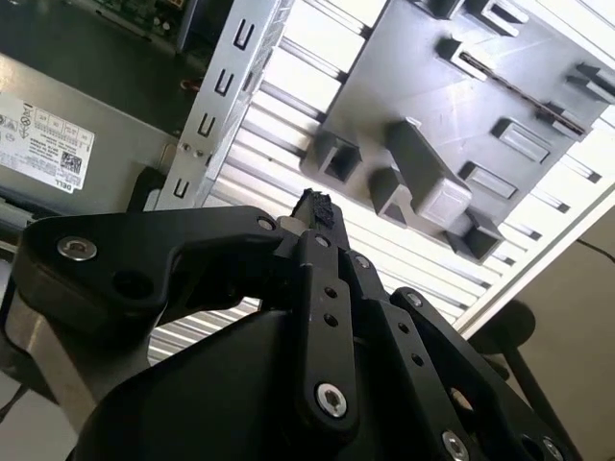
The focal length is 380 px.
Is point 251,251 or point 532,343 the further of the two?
point 532,343

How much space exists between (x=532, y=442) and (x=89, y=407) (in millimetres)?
84

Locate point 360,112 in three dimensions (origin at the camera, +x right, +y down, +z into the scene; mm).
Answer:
(49, -105, 340)

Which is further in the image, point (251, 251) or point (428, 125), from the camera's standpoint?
point (428, 125)

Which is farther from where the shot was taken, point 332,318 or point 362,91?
point 362,91

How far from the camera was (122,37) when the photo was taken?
11.37 inches

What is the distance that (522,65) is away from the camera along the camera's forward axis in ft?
1.034

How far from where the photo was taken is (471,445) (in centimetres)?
6.6

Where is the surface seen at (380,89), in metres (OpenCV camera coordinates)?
(0.064, -0.122, 0.329)

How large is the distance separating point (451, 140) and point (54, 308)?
34.9 centimetres

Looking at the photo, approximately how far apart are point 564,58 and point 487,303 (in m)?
0.282

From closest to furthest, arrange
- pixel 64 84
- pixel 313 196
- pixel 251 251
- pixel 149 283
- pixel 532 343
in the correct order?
1. pixel 149 283
2. pixel 251 251
3. pixel 313 196
4. pixel 64 84
5. pixel 532 343

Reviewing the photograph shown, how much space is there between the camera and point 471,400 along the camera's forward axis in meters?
0.091

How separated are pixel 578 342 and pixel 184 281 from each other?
2.107m

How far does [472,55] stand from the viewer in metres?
0.293

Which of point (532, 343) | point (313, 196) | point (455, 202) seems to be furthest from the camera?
point (532, 343)

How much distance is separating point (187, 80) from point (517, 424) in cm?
27.5

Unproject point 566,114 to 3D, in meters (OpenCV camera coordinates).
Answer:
(0.219, -0.097, 0.317)

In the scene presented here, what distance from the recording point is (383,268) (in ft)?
1.440

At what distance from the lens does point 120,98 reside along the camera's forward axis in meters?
0.203

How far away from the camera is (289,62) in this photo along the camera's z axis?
32.4cm

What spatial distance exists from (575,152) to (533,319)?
1477 millimetres

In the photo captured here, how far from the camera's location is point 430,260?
433mm
